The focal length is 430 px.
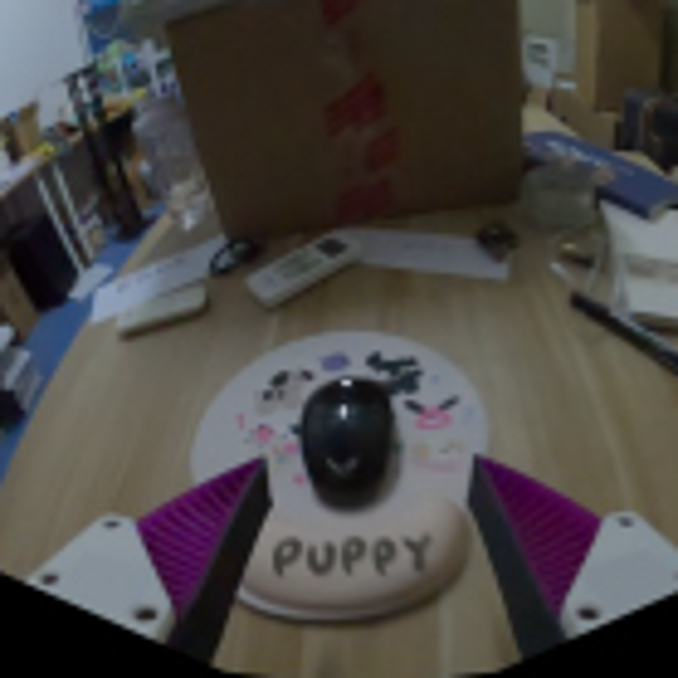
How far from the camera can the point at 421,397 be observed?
33.1 cm

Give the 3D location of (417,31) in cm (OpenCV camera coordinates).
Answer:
(8.3, -33.6, 37.5)

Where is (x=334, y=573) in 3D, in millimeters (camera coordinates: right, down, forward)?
(-5, 139, 224)

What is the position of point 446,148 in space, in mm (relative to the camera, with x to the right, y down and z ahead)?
(131, -233, 477)

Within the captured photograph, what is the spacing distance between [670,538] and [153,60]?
3804 mm

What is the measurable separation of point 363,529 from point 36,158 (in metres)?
2.46

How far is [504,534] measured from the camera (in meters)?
0.10

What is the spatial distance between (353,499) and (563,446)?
15.6 cm

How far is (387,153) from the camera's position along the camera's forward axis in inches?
18.95

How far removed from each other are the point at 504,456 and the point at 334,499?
0.408 ft

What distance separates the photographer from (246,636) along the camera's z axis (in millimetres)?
217

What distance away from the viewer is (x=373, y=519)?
9.93 inches

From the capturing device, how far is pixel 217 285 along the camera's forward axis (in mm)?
510

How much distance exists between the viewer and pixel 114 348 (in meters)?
0.46

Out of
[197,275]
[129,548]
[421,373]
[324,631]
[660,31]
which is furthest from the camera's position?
[660,31]

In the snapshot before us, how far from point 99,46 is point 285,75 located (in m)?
3.50

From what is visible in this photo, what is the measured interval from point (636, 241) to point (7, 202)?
2901 mm

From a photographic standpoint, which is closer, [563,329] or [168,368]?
[563,329]

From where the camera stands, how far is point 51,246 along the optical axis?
6.105 feet

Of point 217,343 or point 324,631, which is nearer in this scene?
point 324,631

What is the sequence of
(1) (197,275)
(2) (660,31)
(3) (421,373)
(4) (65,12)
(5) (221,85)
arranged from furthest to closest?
1. (4) (65,12)
2. (2) (660,31)
3. (1) (197,275)
4. (5) (221,85)
5. (3) (421,373)

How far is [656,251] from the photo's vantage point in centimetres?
38.3

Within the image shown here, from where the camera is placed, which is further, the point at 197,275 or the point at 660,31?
the point at 660,31
